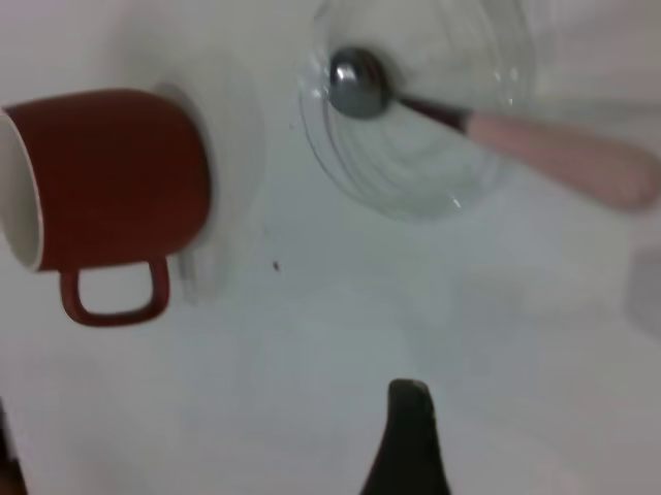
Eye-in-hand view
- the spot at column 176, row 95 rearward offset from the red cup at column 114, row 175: 4.7 cm
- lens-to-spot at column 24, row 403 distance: 73.0 cm
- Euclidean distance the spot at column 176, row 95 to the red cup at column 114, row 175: 7.1 cm
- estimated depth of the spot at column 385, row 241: 25.0 cm
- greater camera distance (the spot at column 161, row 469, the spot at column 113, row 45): The spot at column 161, row 469
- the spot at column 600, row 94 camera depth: 17.8 cm
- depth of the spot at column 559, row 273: 19.8 cm
